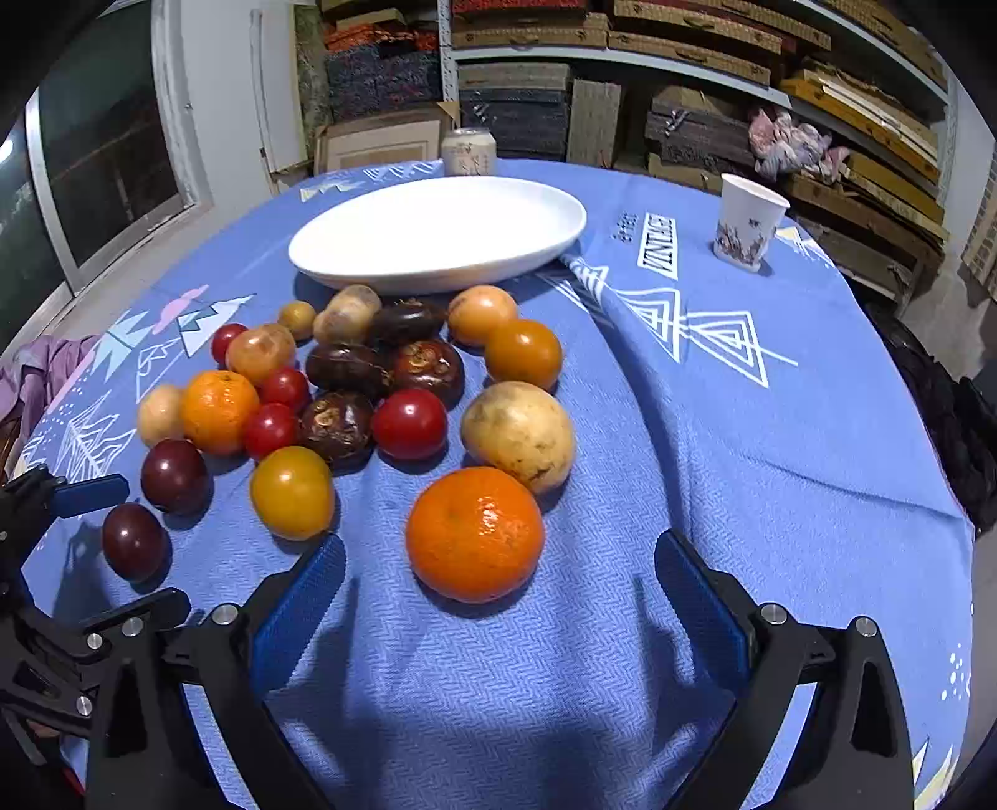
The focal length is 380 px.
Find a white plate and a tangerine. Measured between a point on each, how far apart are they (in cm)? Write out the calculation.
White plate: at (437, 234), depth ≈ 31.7 cm
Tangerine: at (475, 533), depth ≈ 10.9 cm
Offset in the image plane ≈ 21.2 cm
Depth offset = 31.7 − 10.9 = 20.8 cm
Straight-line distance = √(offset in the image plane² + depth offset²) = √(21.2² + 20.8²) = 29.7 cm
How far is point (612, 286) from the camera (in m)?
0.259
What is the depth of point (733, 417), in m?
0.175
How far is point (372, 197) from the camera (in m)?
0.346
